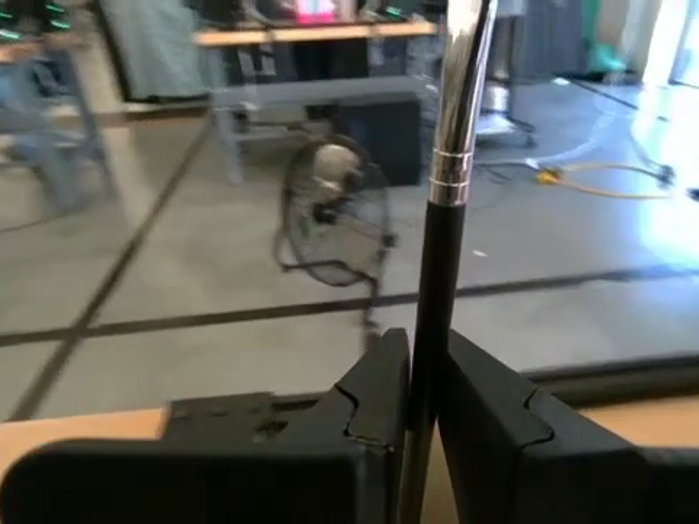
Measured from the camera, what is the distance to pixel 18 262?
7.278 ft

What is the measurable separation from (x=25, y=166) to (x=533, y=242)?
3.134m

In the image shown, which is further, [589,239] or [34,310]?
[589,239]

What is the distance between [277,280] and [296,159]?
1.625 ft

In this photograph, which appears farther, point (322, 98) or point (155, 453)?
point (322, 98)

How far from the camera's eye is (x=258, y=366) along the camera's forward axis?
152.7 cm

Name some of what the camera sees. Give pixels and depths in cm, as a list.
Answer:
- dark held brush [446, 175]: 8.0 cm

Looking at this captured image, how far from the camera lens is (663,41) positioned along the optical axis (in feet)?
12.973

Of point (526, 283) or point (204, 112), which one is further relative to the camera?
point (204, 112)

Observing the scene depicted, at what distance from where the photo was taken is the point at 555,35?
441.5cm

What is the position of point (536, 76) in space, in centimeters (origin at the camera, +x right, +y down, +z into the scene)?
(185.8, -184.0, 457.0)

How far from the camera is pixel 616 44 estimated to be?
430.8 cm

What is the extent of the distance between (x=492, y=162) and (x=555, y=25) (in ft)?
8.017

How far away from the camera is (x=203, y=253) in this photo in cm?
216.8

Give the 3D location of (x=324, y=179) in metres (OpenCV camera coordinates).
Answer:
(-0.088, -0.294, 1.702)

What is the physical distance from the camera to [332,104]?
254.3cm

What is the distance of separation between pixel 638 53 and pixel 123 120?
4.709m

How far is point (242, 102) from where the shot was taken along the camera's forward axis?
8.462 feet
